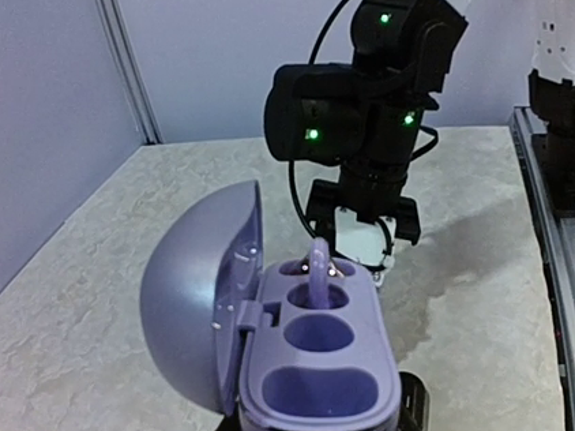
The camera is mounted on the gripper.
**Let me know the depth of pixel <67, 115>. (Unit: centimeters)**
75.1 cm.

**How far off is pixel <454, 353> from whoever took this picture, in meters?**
0.377 m.

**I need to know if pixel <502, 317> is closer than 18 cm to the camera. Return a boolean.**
False

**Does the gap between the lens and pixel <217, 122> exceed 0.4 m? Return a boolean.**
True

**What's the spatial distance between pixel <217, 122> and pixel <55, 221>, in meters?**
0.377 m.

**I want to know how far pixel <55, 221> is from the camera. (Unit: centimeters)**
72.8 cm.

